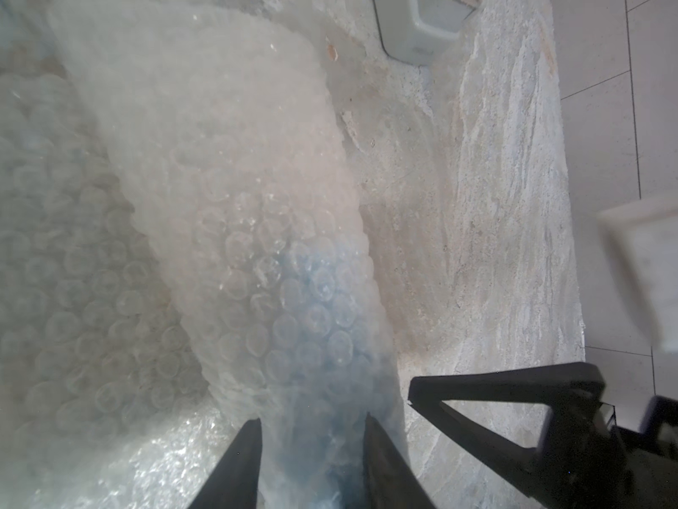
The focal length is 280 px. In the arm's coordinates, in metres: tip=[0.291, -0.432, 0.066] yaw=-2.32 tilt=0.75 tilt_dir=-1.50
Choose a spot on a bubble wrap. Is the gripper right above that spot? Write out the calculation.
Bubble wrap: pixel (226, 175)
Going straight down, the gripper lands at: (262, 378)
Offset right in the image ~ -0.028 m
Offset up in the image ~ 0.077 m
Image right, in the arm's axes = (cos(yaw), sin(yaw)) = (cos(-2.32), sin(-2.32)) = (-0.681, -0.732)
Image up, in the arm's axes = (-sin(yaw), cos(yaw)) = (0.732, -0.681)
Move = offset right * image right + offset up * image up = -0.028 * (-0.681, -0.732) + 0.077 * (0.732, -0.681) = (0.075, -0.032) m
Goal = tip + move = (0.291, -0.432) + (0.075, -0.032) = (0.366, -0.464) m
Length of the move = sqrt(0.075**2 + (-0.032)**2) = 0.082 m
Lined up (within 0.02 m)? 0.082 >= 0.02, so no
